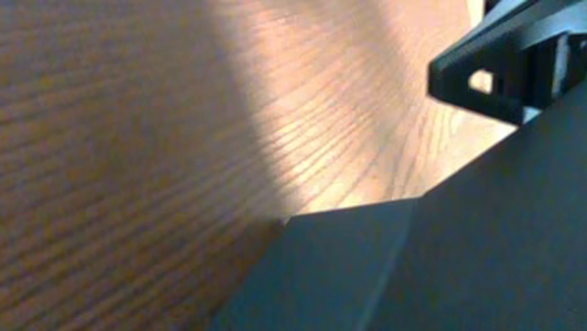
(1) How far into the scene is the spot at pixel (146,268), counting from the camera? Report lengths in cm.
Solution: about 22.0 cm
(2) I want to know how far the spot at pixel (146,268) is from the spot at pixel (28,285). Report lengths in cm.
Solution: about 4.8 cm
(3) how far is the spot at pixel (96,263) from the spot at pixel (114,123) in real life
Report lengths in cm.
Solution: about 5.5 cm
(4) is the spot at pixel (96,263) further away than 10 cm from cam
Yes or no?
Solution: yes
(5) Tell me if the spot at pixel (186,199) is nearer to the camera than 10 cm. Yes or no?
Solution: no
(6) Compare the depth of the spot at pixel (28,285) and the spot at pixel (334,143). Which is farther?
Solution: the spot at pixel (334,143)
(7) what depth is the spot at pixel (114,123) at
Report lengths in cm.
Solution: about 22.0 cm
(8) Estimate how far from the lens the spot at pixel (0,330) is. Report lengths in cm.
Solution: about 17.0 cm
